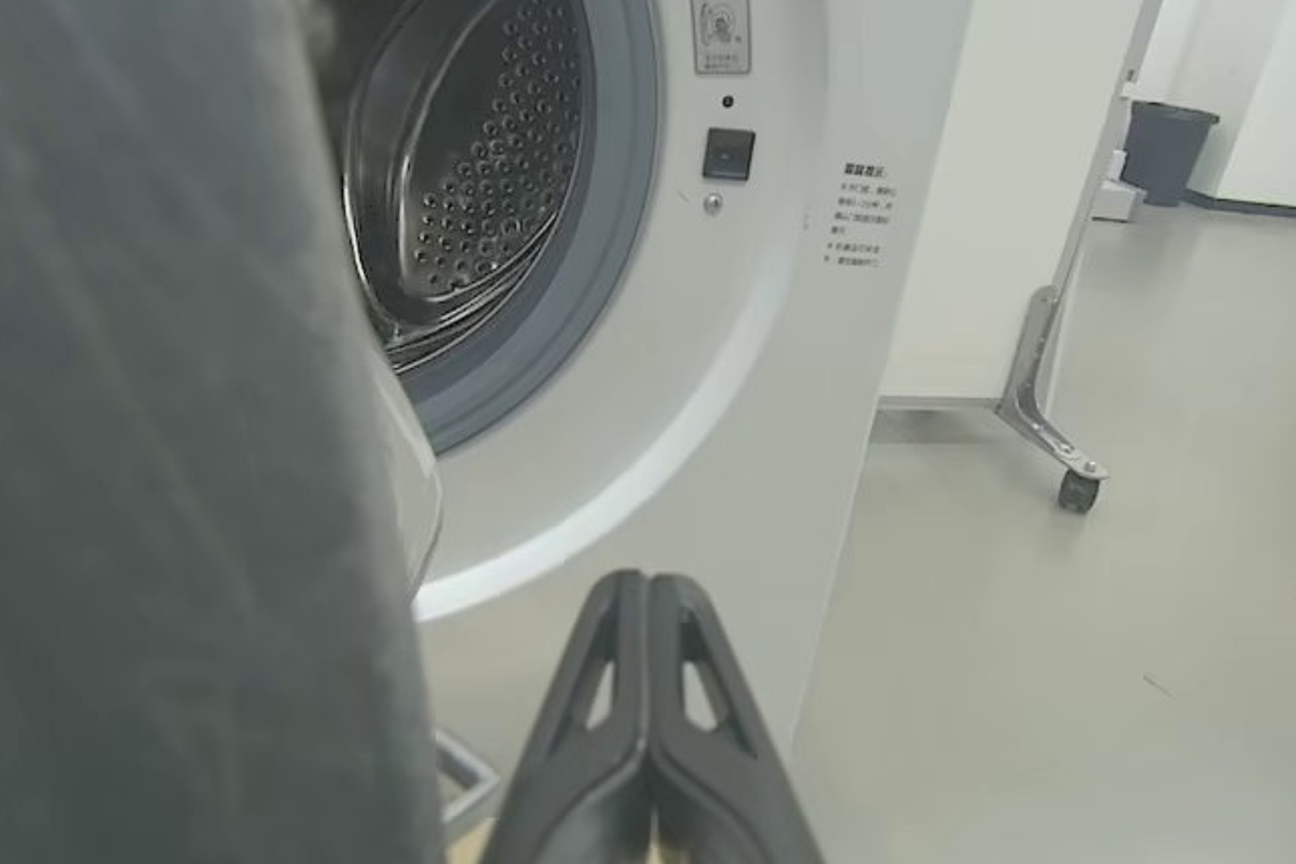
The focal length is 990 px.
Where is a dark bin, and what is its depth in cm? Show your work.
Position in the image: (1168, 131)
Edge pixels: (1155, 204), (1177, 108)
Size in pixels = √((1177 - 1155)² + (204 - 108)²) = 98 px
Physical size ≈ 28.9 cm
Distance = focal length · physical size / size in pixels = 990 · 28.9 / 98 = 291.9 cm
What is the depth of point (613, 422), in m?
0.489
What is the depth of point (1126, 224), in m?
2.942
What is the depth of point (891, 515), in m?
1.161
